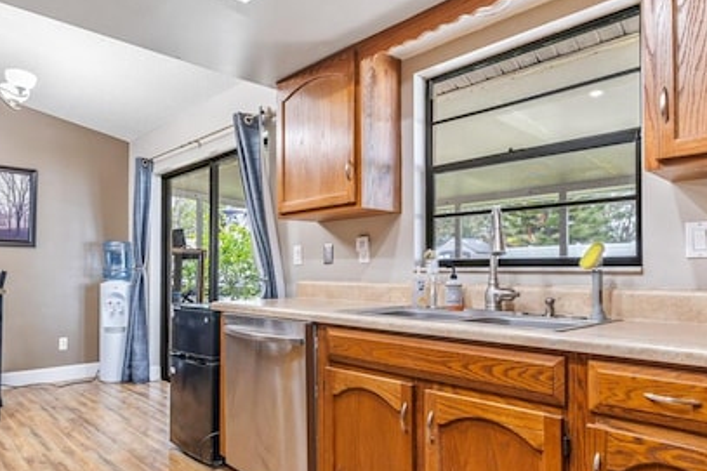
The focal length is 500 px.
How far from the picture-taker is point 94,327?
4.62m

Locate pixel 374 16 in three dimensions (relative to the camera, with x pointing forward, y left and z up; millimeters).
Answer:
(2362, -69, 968)

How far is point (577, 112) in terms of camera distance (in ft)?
7.33

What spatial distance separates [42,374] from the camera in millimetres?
4195

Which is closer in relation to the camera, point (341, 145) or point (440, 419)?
point (440, 419)

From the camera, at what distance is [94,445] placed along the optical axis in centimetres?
272

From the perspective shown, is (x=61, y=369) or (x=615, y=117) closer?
(x=615, y=117)

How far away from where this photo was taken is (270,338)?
217 centimetres

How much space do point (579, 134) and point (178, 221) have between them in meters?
3.63

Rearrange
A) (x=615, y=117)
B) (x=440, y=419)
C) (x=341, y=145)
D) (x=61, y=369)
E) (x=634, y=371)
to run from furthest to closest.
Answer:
1. (x=61, y=369)
2. (x=341, y=145)
3. (x=615, y=117)
4. (x=440, y=419)
5. (x=634, y=371)

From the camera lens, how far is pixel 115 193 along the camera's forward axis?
191 inches

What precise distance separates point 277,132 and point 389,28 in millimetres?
970

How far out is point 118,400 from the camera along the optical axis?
372 centimetres

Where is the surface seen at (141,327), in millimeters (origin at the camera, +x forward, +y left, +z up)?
(4409, 2018, -873)

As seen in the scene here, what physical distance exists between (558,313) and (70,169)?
4.44 m

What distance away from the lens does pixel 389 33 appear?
2.47 meters

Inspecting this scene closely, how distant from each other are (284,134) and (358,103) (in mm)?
582

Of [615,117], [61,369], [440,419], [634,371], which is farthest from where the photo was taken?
[61,369]

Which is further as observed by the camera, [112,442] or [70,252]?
[70,252]

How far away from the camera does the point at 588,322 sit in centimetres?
179

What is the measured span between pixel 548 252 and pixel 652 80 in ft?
2.53

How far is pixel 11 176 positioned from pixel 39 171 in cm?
25

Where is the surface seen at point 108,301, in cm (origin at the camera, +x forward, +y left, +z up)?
(436, 232, -62)
